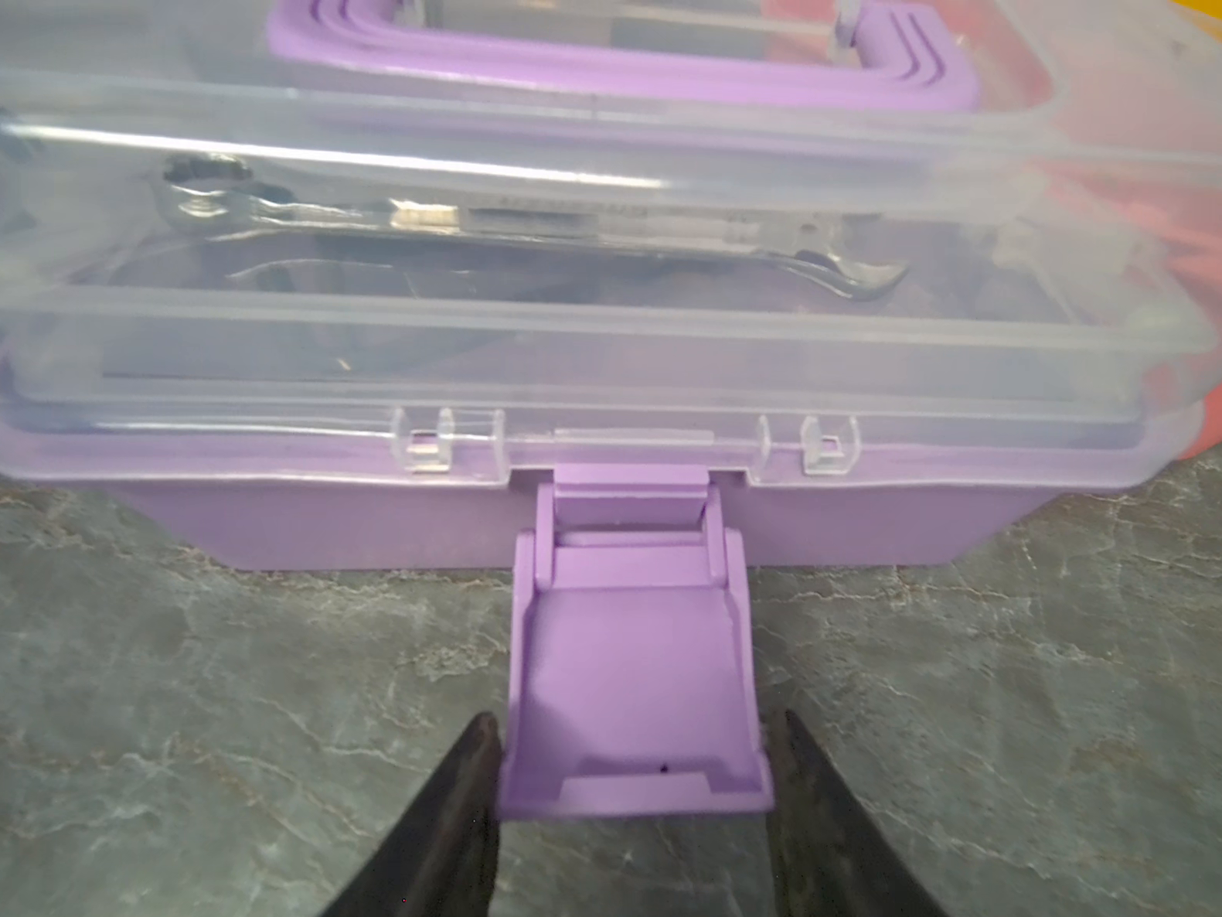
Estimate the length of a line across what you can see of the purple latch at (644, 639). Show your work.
Real size ≈ 4.2 cm
Edges: (511, 643), (750, 636)
Size in pixels = sqrt((750 - 511)^2 + (643 - 636)^2) = 239 px
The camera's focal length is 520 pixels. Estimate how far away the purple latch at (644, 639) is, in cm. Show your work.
Depth = focal length * real size / size in pixels = 520 * 4.2 / 239 = 9.1 cm
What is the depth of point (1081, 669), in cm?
17.0
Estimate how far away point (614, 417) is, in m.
0.094
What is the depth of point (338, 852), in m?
0.130
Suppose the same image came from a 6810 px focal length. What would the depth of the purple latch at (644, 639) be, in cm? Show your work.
Depth = focal length * real size / size in pixels = 6810 * 4.2 / 239 = 119.7 cm
